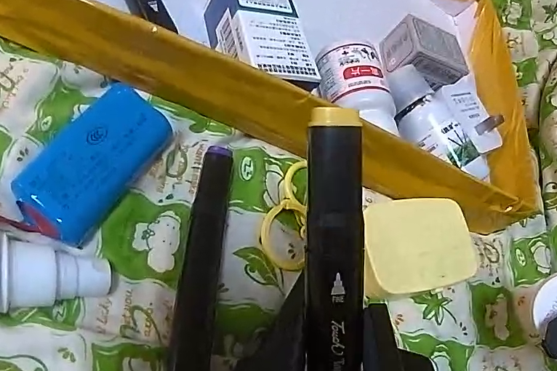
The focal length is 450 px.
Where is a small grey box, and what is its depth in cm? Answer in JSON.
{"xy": [416, 44], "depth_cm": 25.9}
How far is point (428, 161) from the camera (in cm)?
20.9
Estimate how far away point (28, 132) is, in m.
0.144
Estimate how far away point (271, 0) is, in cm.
20.0
